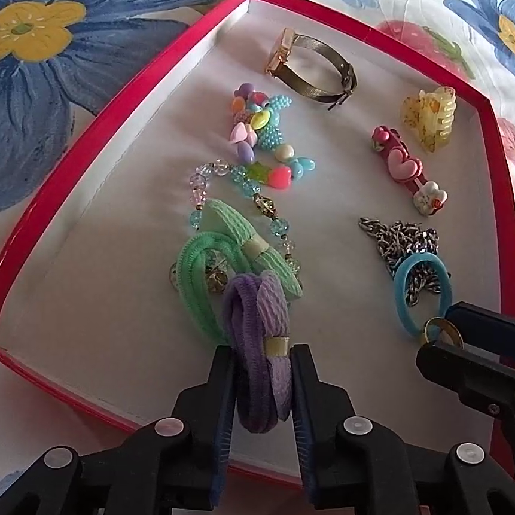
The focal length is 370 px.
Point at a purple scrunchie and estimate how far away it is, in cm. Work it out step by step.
Position in the image: (253, 308)
Edges: (251, 274), (263, 432)
Apparent size = sqrt((263 - 251)**2 + (432 - 274)**2) = 158 px
Real size ~ 4.9 cm
Depth = focal length * real size / apparent size = 370 * 4.9 / 158 = 11.5 cm
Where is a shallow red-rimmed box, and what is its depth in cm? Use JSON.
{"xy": [57, 311], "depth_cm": 12.2}
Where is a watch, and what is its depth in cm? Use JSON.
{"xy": [289, 40], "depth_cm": 19.7}
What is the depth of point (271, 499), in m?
0.103
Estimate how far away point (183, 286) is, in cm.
12.5
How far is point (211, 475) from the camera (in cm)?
7.0
